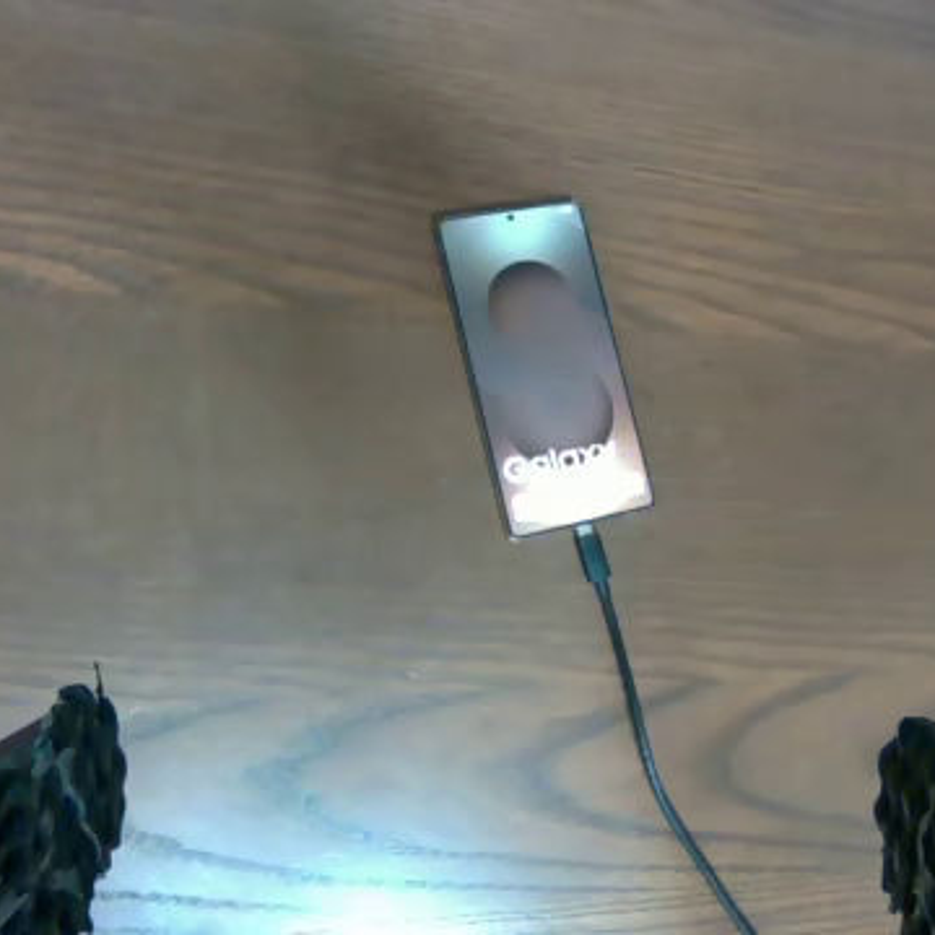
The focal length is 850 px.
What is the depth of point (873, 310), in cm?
47.9
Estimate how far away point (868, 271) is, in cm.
48.2
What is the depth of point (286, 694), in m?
0.375
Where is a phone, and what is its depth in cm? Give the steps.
Position in the image: (518, 258)
Edge pixels: (506, 206), (580, 520)
Size in pixels = √((580 - 506)² + (520 - 206)²) = 323 px
Actual size ≈ 16.1 cm
Depth = focal length × actual size / size in pixels = 850 × 16.1 / 323 = 42.4 cm
